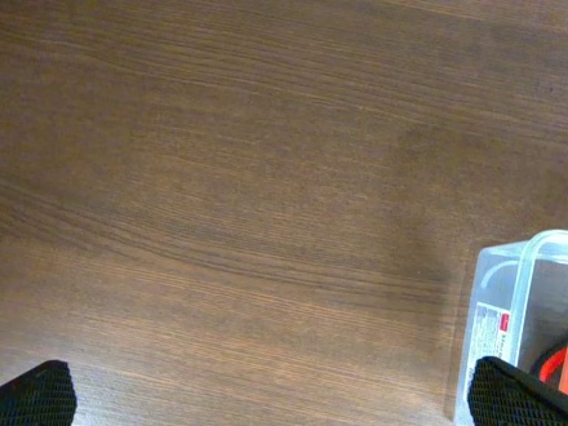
The container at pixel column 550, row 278 closer than 20 cm to the fingertips?
nope
